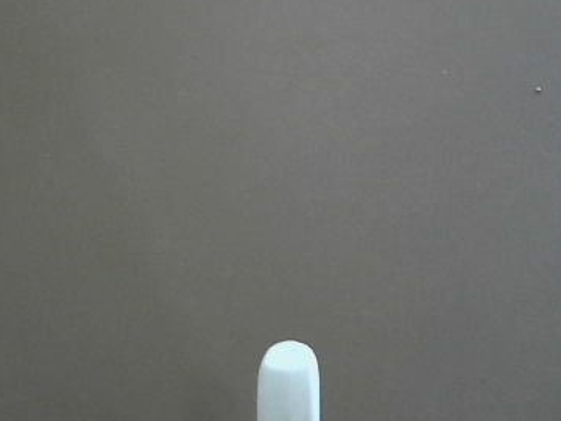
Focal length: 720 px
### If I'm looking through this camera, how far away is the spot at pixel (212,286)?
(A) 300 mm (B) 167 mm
(A)

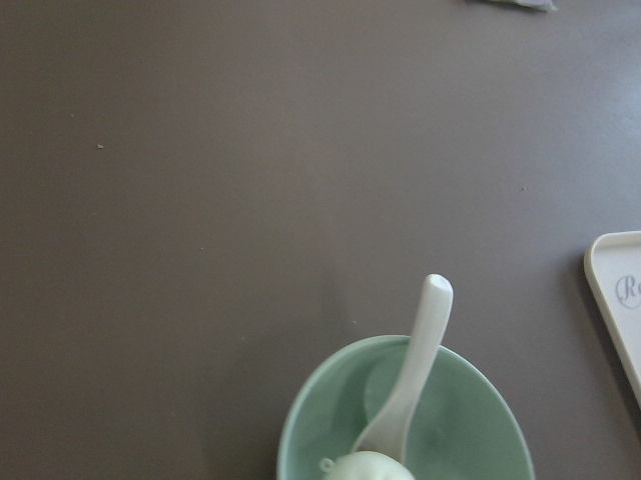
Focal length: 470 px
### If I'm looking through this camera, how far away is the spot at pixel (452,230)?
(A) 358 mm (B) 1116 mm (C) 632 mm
(A)

